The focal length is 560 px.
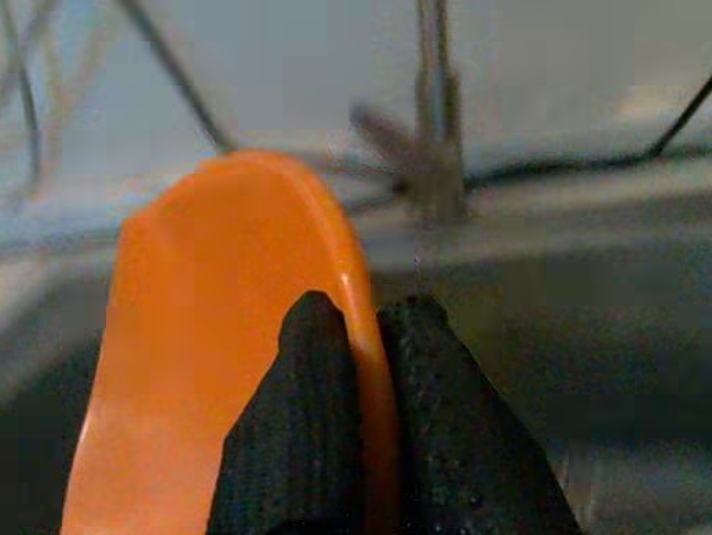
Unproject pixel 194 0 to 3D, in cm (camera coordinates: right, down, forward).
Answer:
(-10.0, -16.4, 33.5)

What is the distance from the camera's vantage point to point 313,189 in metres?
0.113

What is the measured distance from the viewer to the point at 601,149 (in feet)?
1.217

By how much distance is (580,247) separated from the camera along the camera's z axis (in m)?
0.312

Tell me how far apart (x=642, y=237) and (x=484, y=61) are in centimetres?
14.5

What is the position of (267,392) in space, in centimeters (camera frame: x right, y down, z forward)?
(-1.1, 1.6, 7.0)

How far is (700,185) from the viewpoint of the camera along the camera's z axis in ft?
1.119

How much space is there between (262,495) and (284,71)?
0.335 metres

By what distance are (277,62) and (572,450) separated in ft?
1.037

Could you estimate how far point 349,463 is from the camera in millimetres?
61

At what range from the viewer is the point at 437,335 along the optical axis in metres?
0.078

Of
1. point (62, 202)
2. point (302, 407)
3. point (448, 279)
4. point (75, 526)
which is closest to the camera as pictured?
point (302, 407)

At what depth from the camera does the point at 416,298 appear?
0.288ft

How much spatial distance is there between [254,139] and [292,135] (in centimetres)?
2.7

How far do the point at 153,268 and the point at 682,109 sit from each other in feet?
1.127

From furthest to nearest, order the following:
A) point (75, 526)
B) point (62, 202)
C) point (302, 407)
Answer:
point (62, 202) > point (75, 526) > point (302, 407)

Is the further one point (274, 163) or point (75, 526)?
point (75, 526)

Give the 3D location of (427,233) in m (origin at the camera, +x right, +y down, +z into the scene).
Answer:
(0.043, -0.021, 0.344)

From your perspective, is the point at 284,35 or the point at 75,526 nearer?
the point at 75,526

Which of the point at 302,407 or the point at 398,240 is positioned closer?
the point at 302,407

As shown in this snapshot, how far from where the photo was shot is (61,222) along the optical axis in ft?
1.306

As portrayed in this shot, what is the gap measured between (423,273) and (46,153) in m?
0.279

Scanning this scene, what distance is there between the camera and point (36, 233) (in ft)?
1.310
